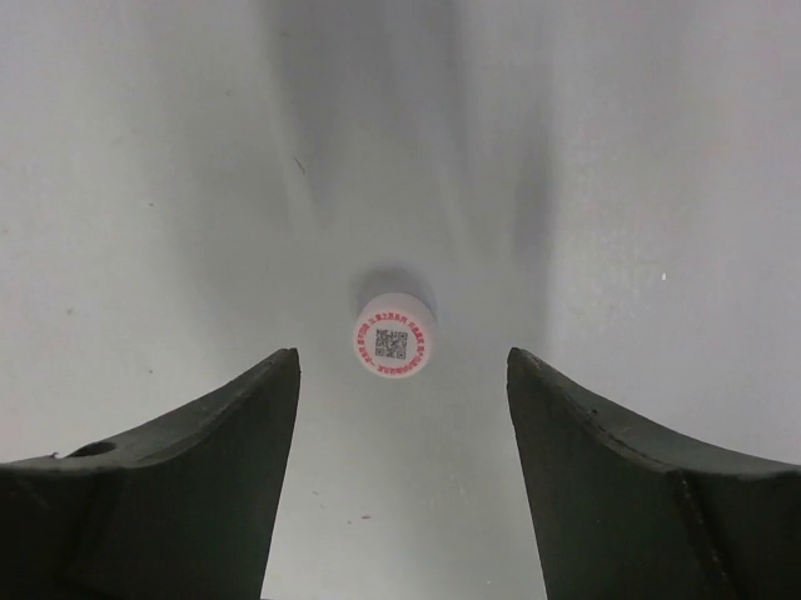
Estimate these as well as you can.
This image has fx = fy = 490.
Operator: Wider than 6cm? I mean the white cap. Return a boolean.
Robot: false
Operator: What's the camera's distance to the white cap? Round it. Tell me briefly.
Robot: I'd say 18cm.
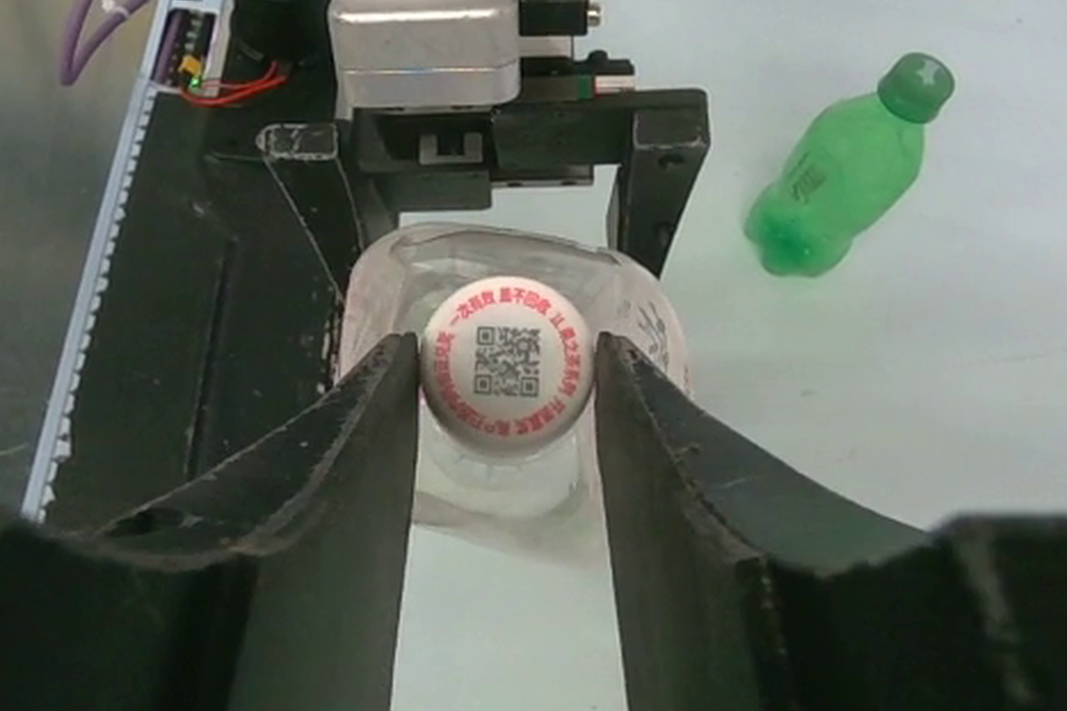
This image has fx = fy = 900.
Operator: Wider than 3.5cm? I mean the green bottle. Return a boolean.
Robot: true
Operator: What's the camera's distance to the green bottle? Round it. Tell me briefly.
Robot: I'd say 45cm.
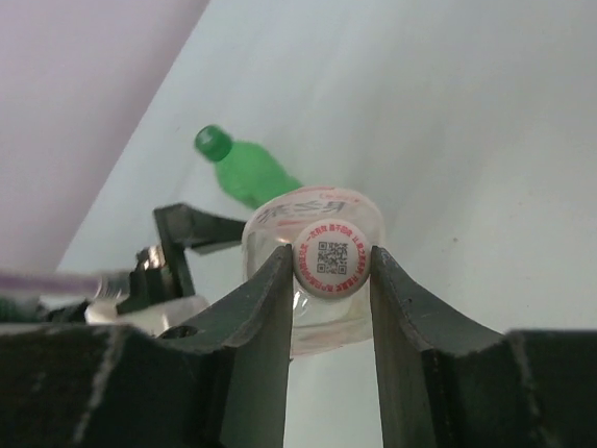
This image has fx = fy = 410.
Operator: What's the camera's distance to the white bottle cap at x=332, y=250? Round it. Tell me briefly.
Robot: I'd say 15cm.
